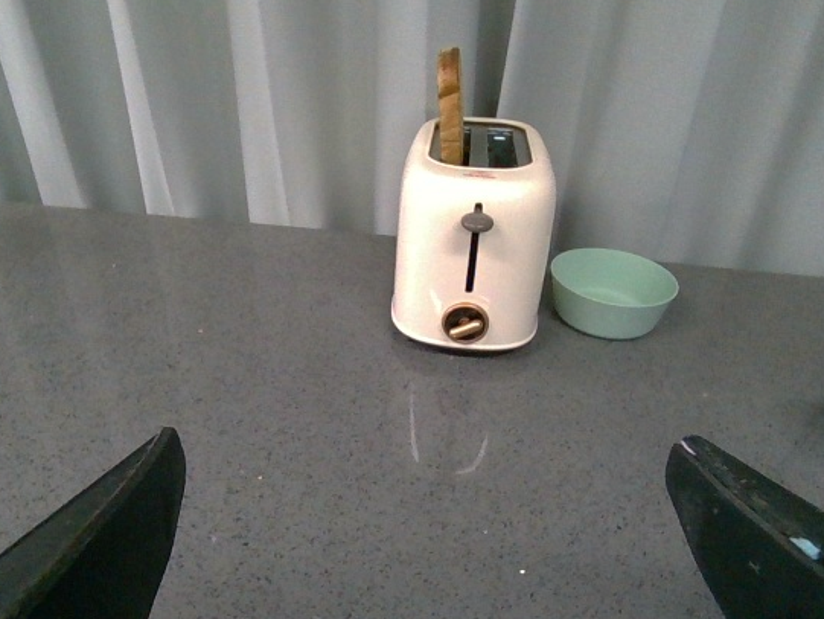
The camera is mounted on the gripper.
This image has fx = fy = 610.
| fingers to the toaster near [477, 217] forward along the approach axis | 35.8 cm |
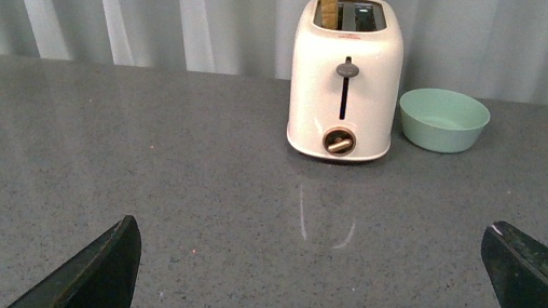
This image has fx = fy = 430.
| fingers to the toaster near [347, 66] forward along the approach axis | 35.9 cm |
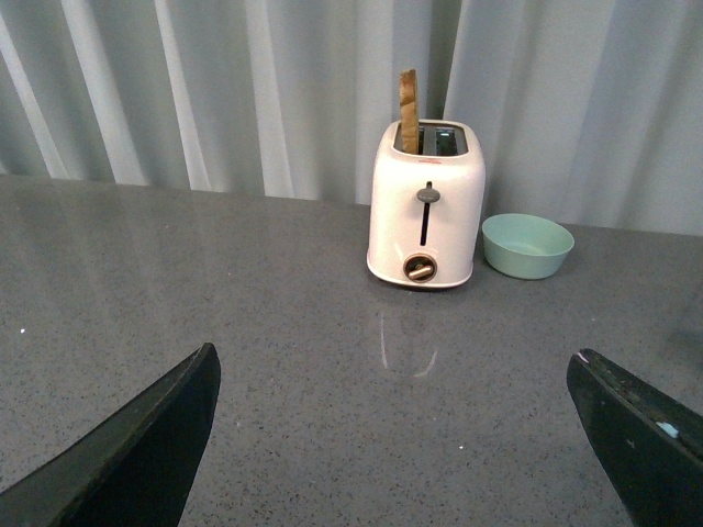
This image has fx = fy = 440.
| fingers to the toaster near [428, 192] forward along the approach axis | 35.2 cm |
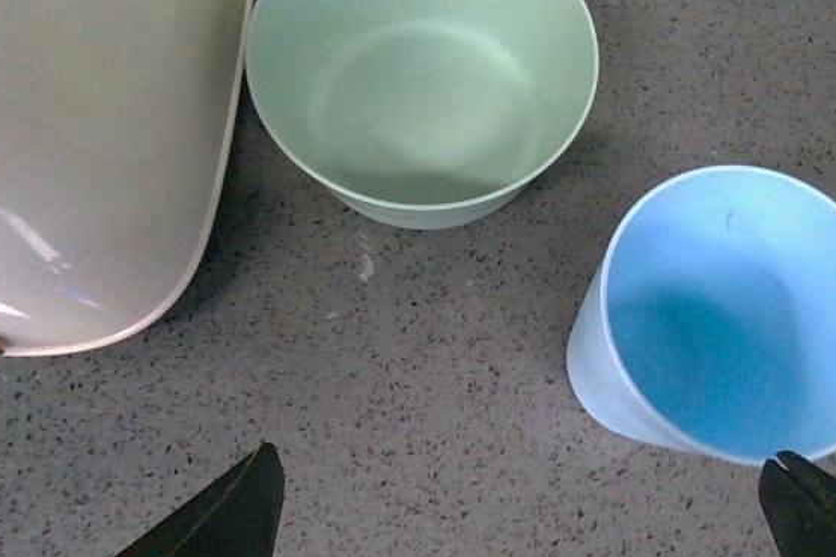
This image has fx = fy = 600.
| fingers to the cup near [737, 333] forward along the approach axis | 10.3 cm |
